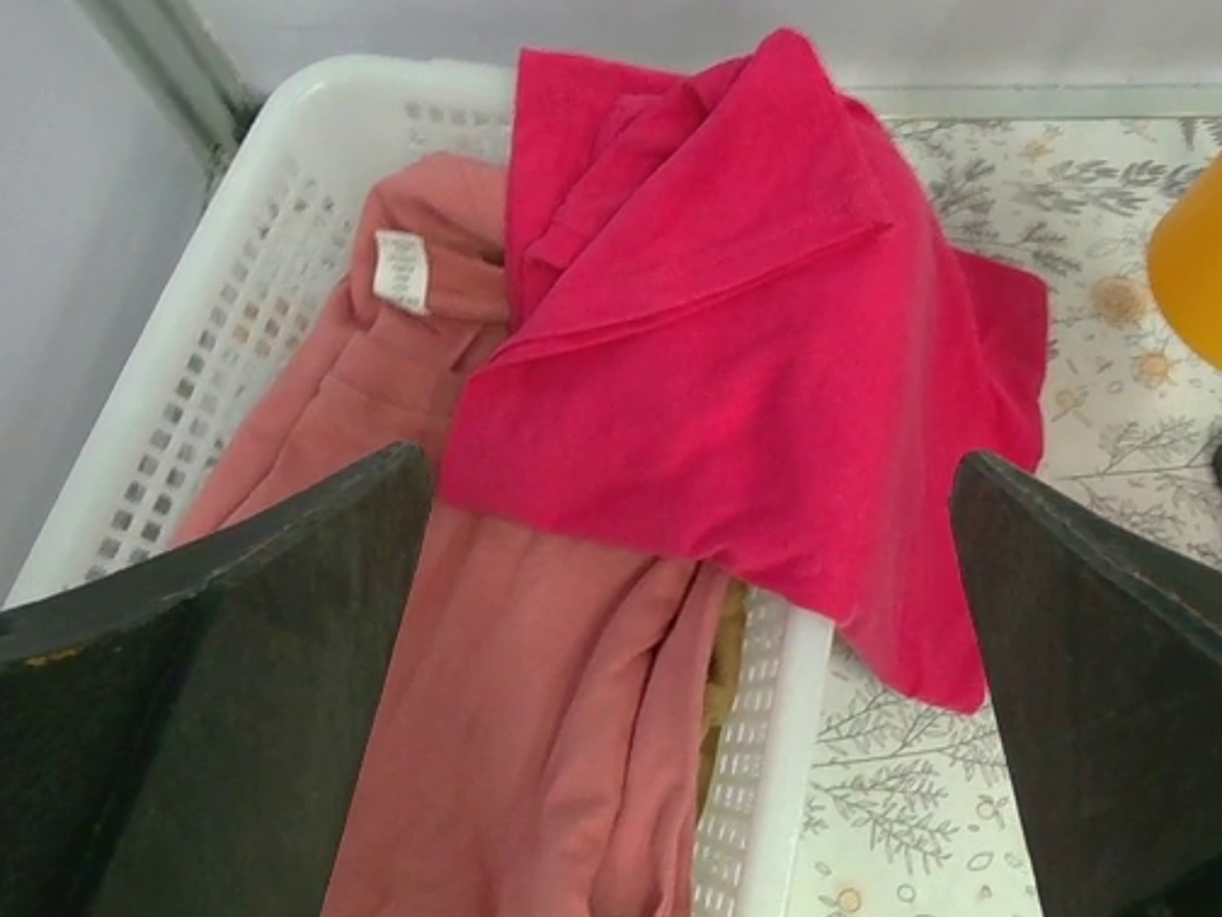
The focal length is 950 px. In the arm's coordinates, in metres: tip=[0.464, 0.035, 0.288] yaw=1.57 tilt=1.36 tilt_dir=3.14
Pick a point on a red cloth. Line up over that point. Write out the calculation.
Red cloth: pixel (752, 372)
Where the gripper would land: (678, 676)
Gap right in the image ≈ 0.026 m
Gap up in the image ≈ 0.097 m
Image right, in the arm's axes = (cos(yaw), sin(yaw)) = (cos(1.57), sin(1.57)) = (0.001, 1.000)
Image up, in the arm's axes = (-sin(yaw), cos(yaw)) = (-1.000, 0.001)
Move = gap right * image right + gap up * image up = 0.026 * (0.001, 1.000) + 0.097 * (-1.000, 0.001) = (-0.097, 0.026) m
Goal = tip + move = (0.464, 0.035) + (-0.097, 0.026) = (0.367, 0.061) m
Distance to move = sqrt((-0.097)^2 + 0.026^2) = 0.100 m
Lined up before the move (within 0.02 m)? 0.100 >= 0.02, so no
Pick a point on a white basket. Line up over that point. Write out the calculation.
White basket: pixel (255, 275)
Where the gripper would land: (678, 676)
Gap right in the image ≈ -0.175 m
Gap up in the image ≈ 0.155 m
Image right, in the arm's axes = (cos(yaw), sin(yaw)) = (cos(1.57), sin(1.57)) = (0.001, 1.000)
Image up, in the arm's axes = (-sin(yaw), cos(yaw)) = (-1.000, 0.001)
Move = gap right * image right + gap up * image up = -0.175 * (0.001, 1.000) + 0.155 * (-1.000, 0.001) = (-0.155, -0.175) m
Goal = tip + move = (0.464, 0.035) + (-0.155, -0.175) = (0.309, -0.140) m
Distance to move = sqrt((-0.155)^2 + (-0.175)^2) = 0.234 m
Lined up before the move (within 0.02 m)? 0.234 >= 0.02, so no
